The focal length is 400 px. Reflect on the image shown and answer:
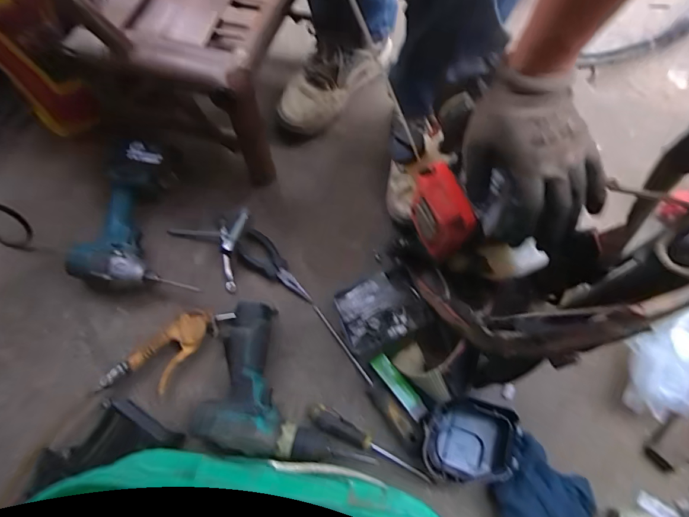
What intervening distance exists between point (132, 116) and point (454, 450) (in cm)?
71.8

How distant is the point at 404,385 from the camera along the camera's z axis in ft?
1.889

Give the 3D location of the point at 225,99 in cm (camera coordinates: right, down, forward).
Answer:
(-16.3, -21.7, 54.2)

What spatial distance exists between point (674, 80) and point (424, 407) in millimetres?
1024

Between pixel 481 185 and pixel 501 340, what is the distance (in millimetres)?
154

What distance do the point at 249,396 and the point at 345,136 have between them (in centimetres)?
48.5

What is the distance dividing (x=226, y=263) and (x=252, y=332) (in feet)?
0.472

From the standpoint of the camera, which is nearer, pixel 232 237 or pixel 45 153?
pixel 232 237

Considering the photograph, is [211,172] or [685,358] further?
[211,172]

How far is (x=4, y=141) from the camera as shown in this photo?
0.760 meters

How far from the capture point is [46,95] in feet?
2.239

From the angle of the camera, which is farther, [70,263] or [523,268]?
[70,263]

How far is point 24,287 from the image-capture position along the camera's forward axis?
0.671m

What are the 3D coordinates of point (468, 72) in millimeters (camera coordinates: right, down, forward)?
(137, -205, 436)

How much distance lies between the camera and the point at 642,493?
532mm

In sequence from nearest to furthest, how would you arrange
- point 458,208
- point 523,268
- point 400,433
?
point 458,208
point 523,268
point 400,433

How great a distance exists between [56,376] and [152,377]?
0.169m

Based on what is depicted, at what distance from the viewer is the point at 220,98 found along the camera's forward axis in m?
0.537

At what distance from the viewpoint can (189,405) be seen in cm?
58.2

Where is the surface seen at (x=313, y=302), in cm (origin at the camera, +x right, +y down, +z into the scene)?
(-5.0, 7.0, 63.7)

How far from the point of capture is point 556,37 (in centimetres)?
30.3

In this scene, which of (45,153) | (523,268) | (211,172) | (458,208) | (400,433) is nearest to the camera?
(458,208)

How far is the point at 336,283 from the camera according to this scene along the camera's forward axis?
25.48 inches
